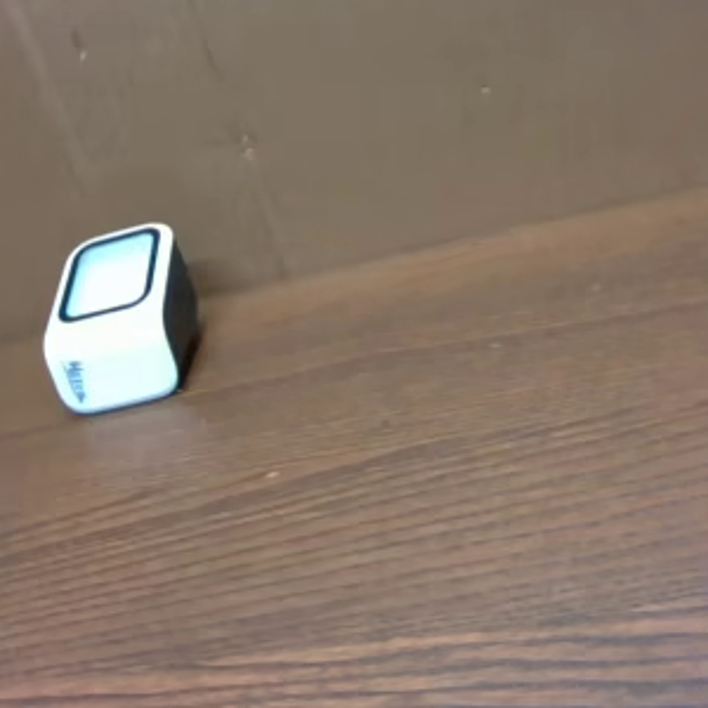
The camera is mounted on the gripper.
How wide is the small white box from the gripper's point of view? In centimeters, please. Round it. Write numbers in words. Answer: Eleven centimetres
